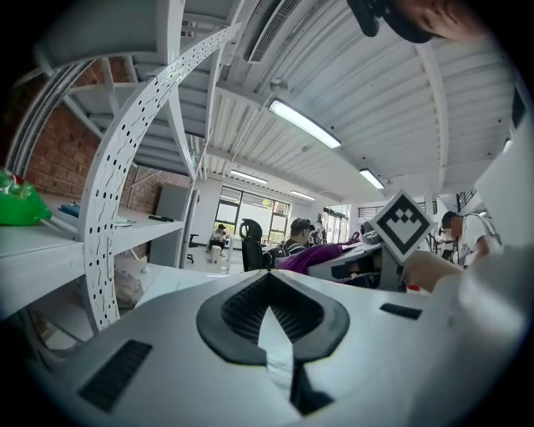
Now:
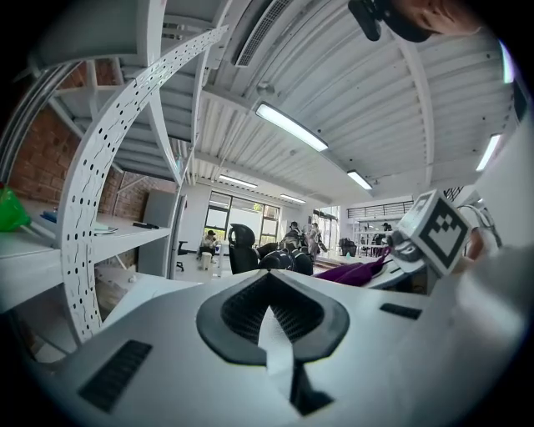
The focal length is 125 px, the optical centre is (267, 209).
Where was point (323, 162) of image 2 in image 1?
[335, 159]
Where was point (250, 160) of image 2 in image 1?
[262, 156]
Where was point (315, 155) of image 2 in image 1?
[327, 152]
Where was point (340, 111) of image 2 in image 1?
[353, 108]
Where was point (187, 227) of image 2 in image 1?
[198, 220]
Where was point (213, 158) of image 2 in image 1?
[224, 153]
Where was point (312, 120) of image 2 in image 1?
[325, 117]
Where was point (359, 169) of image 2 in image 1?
[371, 168]
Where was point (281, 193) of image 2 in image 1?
[291, 189]
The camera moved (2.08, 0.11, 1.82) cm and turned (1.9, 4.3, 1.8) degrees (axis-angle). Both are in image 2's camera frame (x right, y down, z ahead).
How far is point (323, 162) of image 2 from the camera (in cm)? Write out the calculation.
Match in image 1: (335, 159)
Lens distortion: too large to triangulate
Estimated depth: about 275.9 cm
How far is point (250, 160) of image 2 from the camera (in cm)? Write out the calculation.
Match in image 1: (262, 156)
Lens distortion: small
With the camera's turn undone = (262, 156) rotated by (-1.9, -4.3, -1.8) degrees = (251, 161)
Disparity in x = 251 - 250 = 1 px, too small to triangulate
Estimated depth: about 318.0 cm
